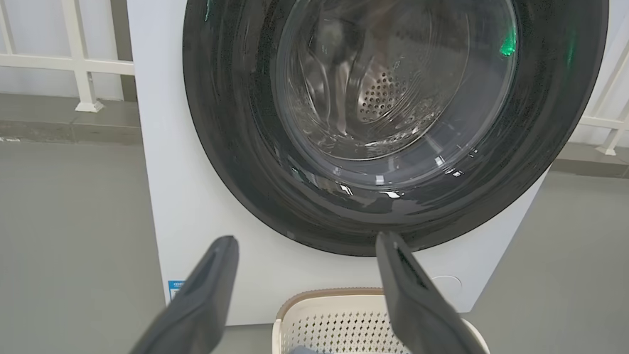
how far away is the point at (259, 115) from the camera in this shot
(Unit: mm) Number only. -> 402
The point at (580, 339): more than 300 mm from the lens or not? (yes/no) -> Yes
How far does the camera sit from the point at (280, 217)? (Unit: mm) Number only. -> 449
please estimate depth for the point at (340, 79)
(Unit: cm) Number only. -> 44.8
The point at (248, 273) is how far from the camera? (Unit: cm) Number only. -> 52.6
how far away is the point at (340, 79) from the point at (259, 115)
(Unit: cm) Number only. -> 11.9
